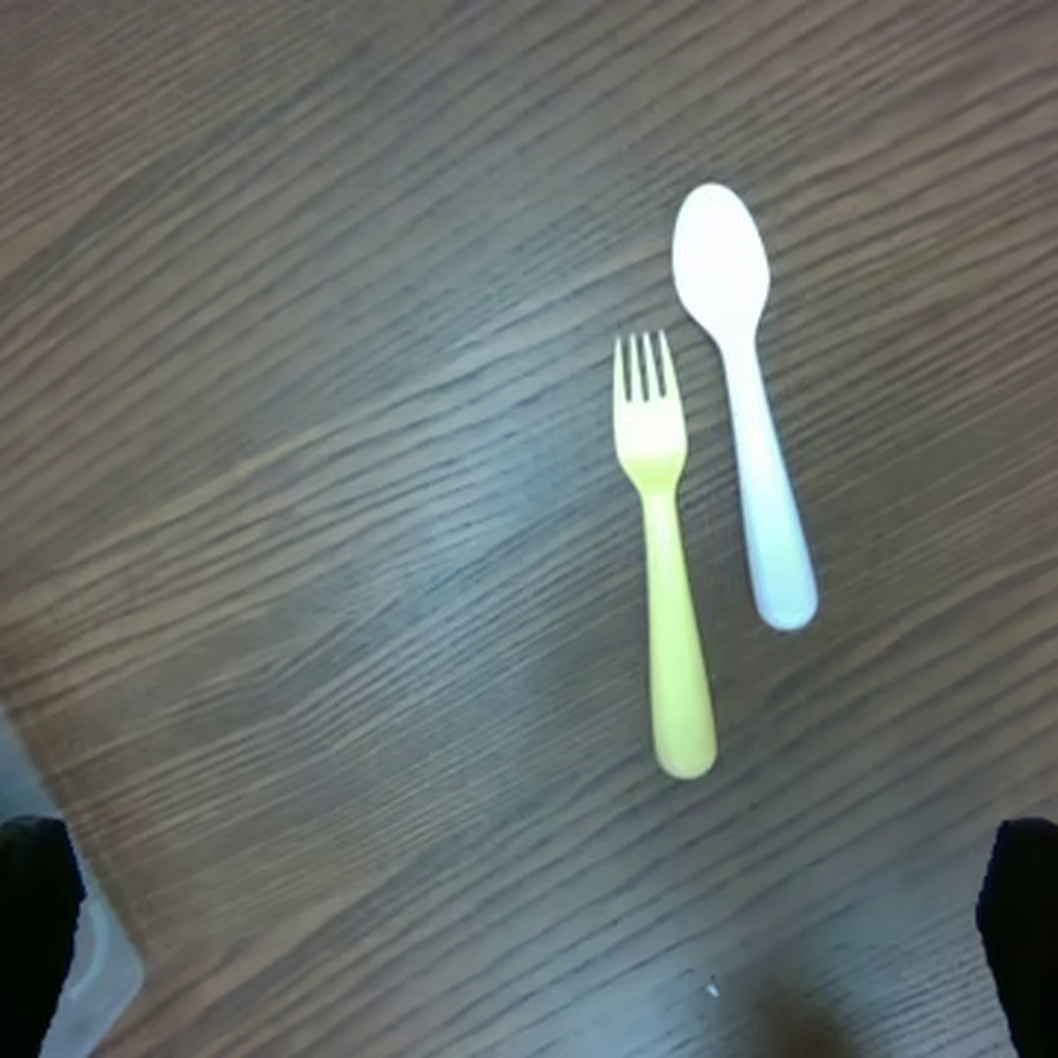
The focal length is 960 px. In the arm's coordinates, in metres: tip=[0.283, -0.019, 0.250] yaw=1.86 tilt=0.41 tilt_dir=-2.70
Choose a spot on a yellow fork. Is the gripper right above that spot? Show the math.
Yellow fork: pixel (650, 421)
Where the gripper would land: (563, 605)
Gap right in the picture ≈ 0.032 m
Gap up in the picture ≈ 0.069 m
Picture right, in the arm's axes = (cos(yaw), sin(yaw)) = (cos(1.86), sin(1.86)) = (-0.285, 0.958)
Picture up, in the arm's axes = (-sin(yaw), cos(yaw)) = (-0.958, -0.285)
Move = gap right × picture right + gap up × picture up = 0.032 × (-0.285, 0.958) + 0.069 × (-0.958, -0.285) = (-0.075, 0.011) m
New position = tip + move = (0.283, -0.019) + (-0.075, 0.011) = (0.208, -0.008) m
Distance to move = √((-0.075)² + 0.011²) = 0.076 m
Lined up (within 0.02 m)? 0.076 ≥ 0.02, so no
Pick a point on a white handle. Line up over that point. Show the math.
White handle: pixel (774, 530)
Where the gripper would land: (563, 605)
Gap right in the picture ≈ 0.076 m
Gap up in the picture ≈ 0.030 m
Picture right, in the arm's axes = (cos(yaw), sin(yaw)) = (cos(1.86), sin(1.86)) = (-0.285, 0.958)
Picture up, in the arm's axes = (-sin(yaw), cos(yaw)) = (-0.958, -0.285)
Move = gap right × picture right + gap up × picture up = 0.076 × (-0.285, 0.958) + 0.030 × (-0.958, -0.285) = (-0.050, 0.064) m
New position = tip + move = (0.283, -0.019) + (-0.050, 0.064) = (0.233, 0.045) m
Distance to move = √((-0.050)² + 0.064²) = 0.081 m
Lined up before the move (within 0.02 m)? 0.081 ≥ 0.02, so no
